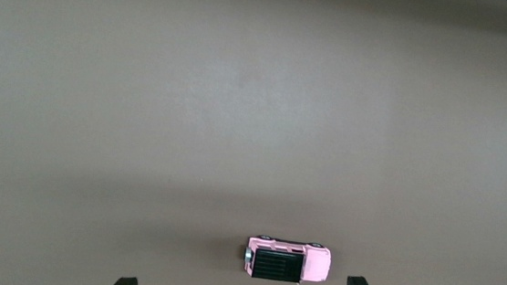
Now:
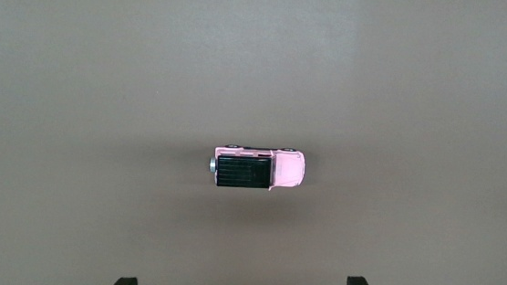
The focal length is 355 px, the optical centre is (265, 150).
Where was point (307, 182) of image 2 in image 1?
[331, 277]
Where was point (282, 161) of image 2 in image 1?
[312, 257]
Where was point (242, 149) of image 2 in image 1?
[274, 241]
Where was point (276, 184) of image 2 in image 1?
[305, 278]
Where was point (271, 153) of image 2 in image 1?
[303, 248]
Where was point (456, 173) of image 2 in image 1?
[462, 277]
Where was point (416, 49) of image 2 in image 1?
[433, 165]
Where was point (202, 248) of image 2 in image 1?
out of view
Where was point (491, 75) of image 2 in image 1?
[493, 193]
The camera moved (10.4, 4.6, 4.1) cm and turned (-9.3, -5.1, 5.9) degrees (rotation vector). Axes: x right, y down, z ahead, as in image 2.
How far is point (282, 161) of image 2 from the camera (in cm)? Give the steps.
Match in image 1: (312, 257)
Lens distortion: small
Corrected for the turn = (312, 257) rotated by (9.3, 5.1, -5.9) degrees = (350, 191)
Parallax in x = 350 - 282 = 68 px
Pixels from centre = 350 - 265 = 85 px
Depth = (focal length · move right - pixels from centre · move ahead) / parallax = (355 · 10.4 - 85 · 4.1) / 68 = (3692 - 348.5) / 68 = 3343.5 / 68 = 49.2 cm
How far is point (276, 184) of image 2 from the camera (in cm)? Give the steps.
Match in image 1: (305, 278)
Lens distortion: small
Corrected for the turn = (305, 278) rotated by (9.3, 5.1, -5.9) degrees = (345, 211)
Parallax in x = 345 - 276 = 69 px
Pixels from centre = 345 - 265 = 80 px
Depth = (focal length · move right - pixels from centre · move ahead) / parallax = (355 · 10.4 - 80 · 4.1) / 69 = (3692 - 328) / 69 = 3364 / 69 = 48.8 cm
